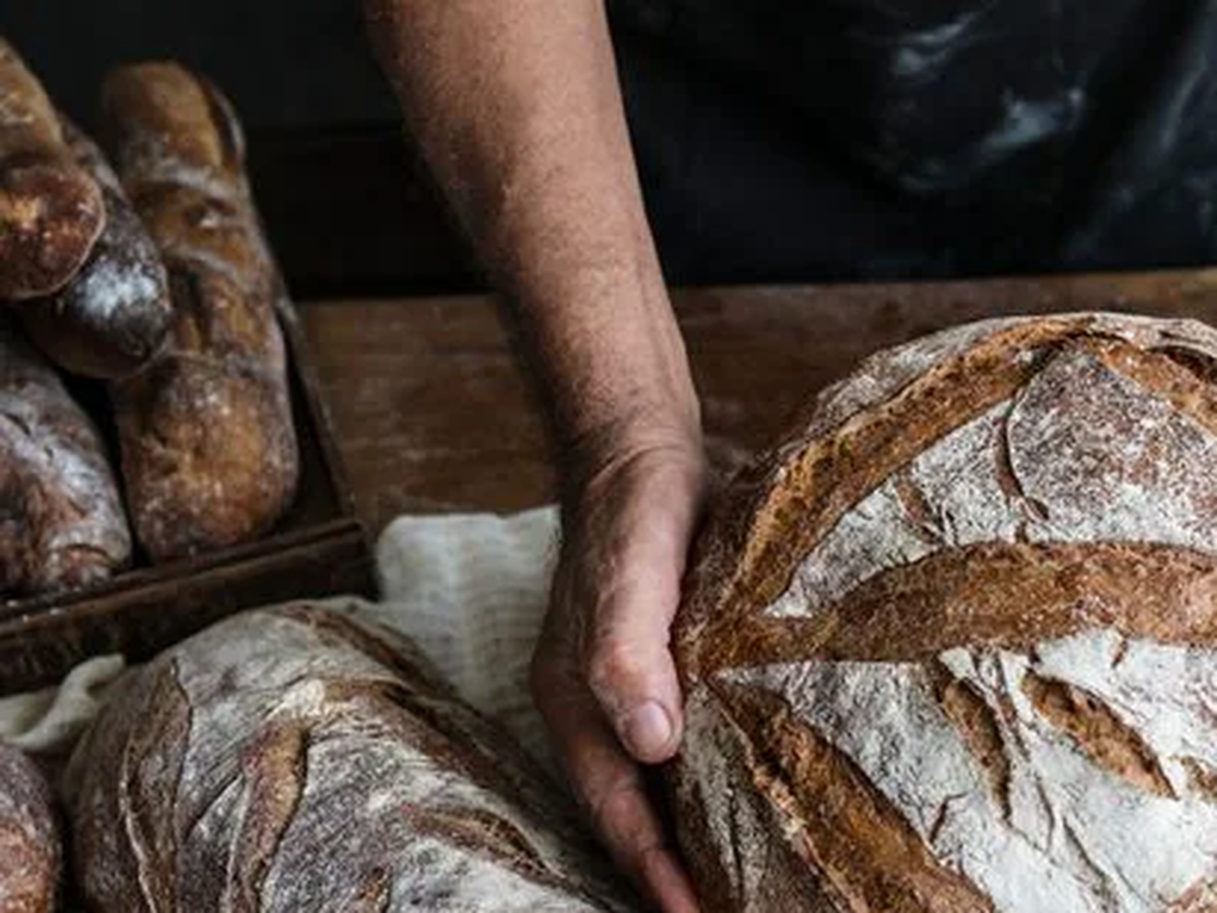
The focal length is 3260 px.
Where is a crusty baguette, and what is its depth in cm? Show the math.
Position in the image: (217, 323)
Opposite edges: (169, 63), (223, 548)
Span in pixels = √((223 - 169)² + (548 - 63)²) = 488 px
Physical span ≈ 25.0 cm
Depth = focal length · physical span / span in pixels = 3260 · 25.0 / 488 = 167.0 cm
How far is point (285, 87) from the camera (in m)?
2.477
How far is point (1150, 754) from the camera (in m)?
1.269
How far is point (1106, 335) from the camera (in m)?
1.366
